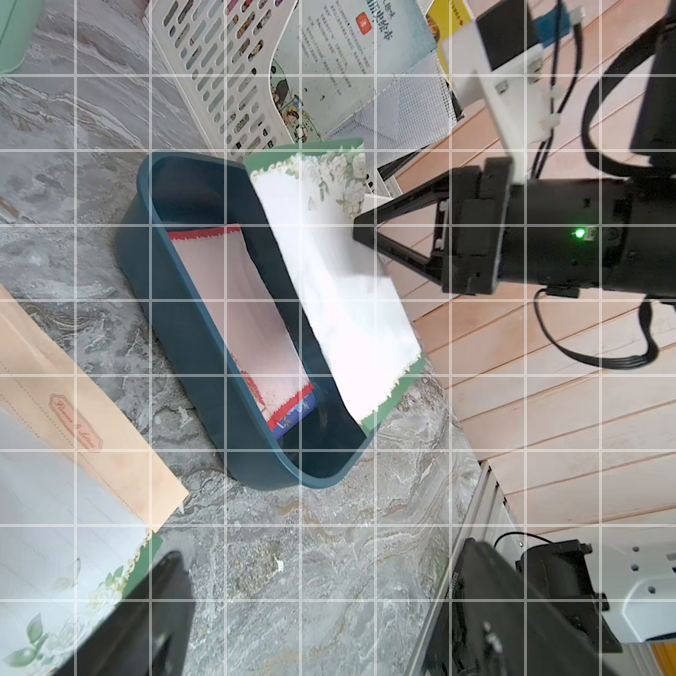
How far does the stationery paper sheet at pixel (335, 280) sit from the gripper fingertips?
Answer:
0.178 meters.
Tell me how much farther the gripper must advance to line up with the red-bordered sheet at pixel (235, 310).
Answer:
0.245 meters.
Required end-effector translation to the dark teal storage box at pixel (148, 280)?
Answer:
Left by 0.118 meters, up by 0.011 meters and forward by 0.178 meters.
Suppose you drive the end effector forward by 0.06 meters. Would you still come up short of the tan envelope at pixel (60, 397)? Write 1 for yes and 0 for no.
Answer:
1
